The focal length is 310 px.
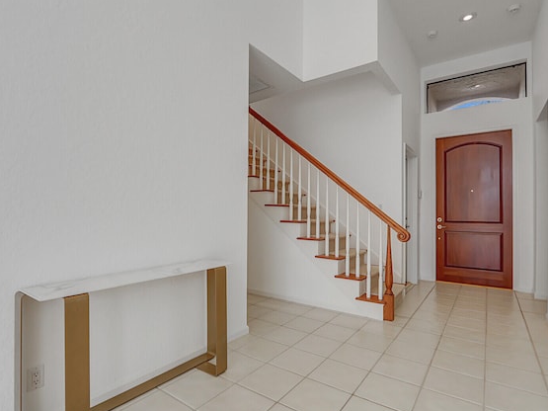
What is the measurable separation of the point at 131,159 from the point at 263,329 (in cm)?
198

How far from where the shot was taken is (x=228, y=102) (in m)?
2.64

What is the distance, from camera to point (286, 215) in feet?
12.6

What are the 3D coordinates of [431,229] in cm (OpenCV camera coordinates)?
(255, 39, 495)

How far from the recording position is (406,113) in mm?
4223

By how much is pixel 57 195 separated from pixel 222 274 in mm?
1126

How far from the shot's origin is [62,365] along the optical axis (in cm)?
163

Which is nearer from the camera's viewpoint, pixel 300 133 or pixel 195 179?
pixel 195 179

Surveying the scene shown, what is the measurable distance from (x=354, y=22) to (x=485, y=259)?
12.5 feet

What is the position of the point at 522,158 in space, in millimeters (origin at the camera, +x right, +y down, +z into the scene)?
(3510, -662, 4325)

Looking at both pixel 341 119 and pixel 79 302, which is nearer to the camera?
pixel 79 302

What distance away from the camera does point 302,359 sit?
238 cm

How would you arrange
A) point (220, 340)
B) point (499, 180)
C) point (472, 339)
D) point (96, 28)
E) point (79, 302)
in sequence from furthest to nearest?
point (499, 180), point (472, 339), point (220, 340), point (96, 28), point (79, 302)

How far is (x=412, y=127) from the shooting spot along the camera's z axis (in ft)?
15.0

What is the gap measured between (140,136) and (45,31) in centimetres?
68

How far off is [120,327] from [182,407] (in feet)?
1.97

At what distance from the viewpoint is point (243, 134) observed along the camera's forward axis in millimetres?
2803

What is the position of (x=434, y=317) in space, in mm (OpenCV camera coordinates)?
(1725, 1200, 3282)

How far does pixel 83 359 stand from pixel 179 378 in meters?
0.81

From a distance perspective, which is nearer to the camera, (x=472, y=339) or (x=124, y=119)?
(x=124, y=119)

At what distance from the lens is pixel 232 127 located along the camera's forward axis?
2682 millimetres

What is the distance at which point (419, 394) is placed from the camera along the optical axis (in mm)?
1921

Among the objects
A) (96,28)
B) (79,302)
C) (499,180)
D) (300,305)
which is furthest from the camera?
(499,180)
